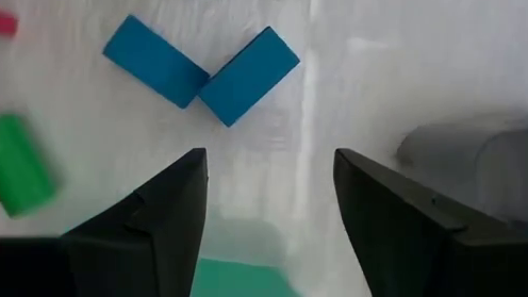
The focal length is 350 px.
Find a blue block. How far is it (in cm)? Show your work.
Position in the image: (139, 51)
Edge pixels: (116, 33), (196, 95)
Apparent size = √((196 - 116)² + (95 - 33)²) = 101 px
Physical size ≈ 6.5 cm
Depth = focal length × physical size / apparent size = 350 × 6.5 / 101 = 22.5 cm
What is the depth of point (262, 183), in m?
0.248
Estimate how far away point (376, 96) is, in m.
0.250
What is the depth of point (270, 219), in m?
0.249
